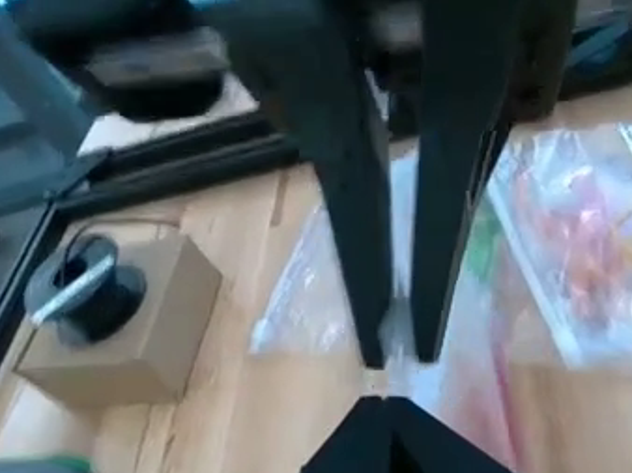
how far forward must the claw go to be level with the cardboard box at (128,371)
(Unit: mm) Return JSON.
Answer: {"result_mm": 245}
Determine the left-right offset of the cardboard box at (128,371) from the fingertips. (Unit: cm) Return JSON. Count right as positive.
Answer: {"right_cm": -13.8}
